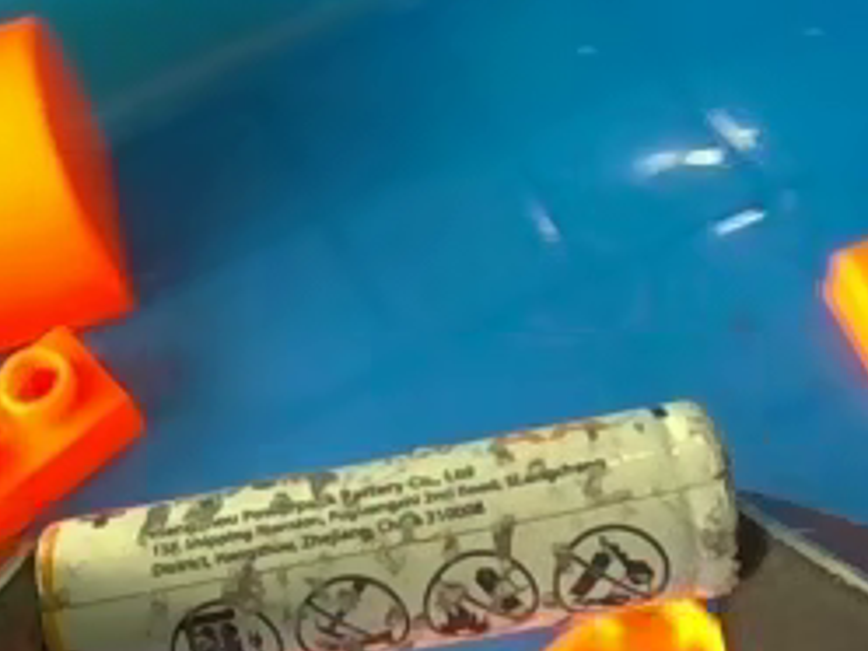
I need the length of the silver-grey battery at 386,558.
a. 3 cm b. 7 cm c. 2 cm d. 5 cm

d

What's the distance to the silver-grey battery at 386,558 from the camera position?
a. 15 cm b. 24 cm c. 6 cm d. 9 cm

d

